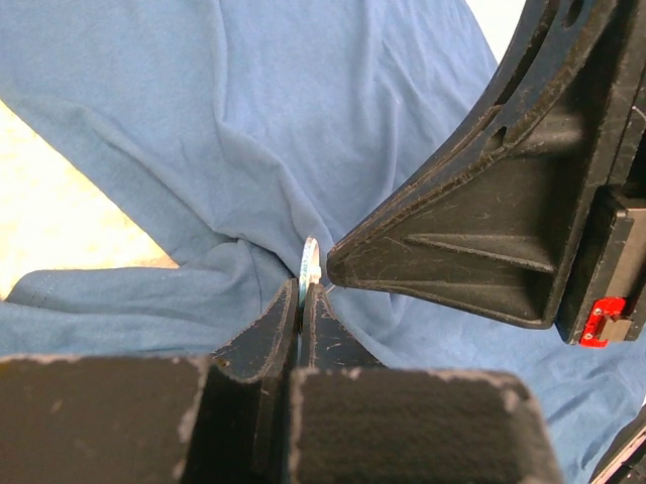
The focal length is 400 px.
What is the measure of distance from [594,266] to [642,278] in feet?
0.045

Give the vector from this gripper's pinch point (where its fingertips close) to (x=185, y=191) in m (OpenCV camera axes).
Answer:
(-0.078, -0.051, 0.094)

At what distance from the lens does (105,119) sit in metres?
0.244

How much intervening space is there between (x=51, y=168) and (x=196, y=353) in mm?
142

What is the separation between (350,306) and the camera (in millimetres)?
281

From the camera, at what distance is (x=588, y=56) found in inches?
3.71

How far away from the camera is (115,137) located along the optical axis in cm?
24.1

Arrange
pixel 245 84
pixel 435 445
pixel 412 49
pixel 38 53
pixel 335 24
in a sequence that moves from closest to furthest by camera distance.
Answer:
pixel 435 445
pixel 38 53
pixel 245 84
pixel 335 24
pixel 412 49

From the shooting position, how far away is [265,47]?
0.316 meters

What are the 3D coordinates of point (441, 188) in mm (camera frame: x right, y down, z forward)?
(37, -18, 123)

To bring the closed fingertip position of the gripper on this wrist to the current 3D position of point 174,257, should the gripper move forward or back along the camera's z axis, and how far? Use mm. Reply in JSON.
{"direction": "forward", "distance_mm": 100}

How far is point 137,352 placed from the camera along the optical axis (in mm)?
214

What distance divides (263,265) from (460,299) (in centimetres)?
13.3

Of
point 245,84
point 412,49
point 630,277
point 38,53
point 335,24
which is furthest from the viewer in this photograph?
point 412,49

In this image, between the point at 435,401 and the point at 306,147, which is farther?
the point at 306,147

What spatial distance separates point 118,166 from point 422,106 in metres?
0.262

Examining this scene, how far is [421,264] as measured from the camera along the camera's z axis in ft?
0.473

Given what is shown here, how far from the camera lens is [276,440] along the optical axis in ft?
0.201

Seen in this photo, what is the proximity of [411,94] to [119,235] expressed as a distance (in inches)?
10.76

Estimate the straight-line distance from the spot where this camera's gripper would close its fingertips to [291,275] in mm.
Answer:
101

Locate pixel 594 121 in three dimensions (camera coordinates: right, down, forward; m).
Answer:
(0.067, -0.030, 0.096)

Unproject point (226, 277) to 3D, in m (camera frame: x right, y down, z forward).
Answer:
(-0.057, 0.020, 0.236)

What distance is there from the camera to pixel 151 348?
0.215m

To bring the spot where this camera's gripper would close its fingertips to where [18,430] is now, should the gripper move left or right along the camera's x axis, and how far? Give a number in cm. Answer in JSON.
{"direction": "left", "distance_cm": 1.8}

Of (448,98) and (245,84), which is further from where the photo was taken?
(448,98)

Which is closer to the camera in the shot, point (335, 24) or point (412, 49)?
point (335, 24)

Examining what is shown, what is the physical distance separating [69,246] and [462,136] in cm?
22.2
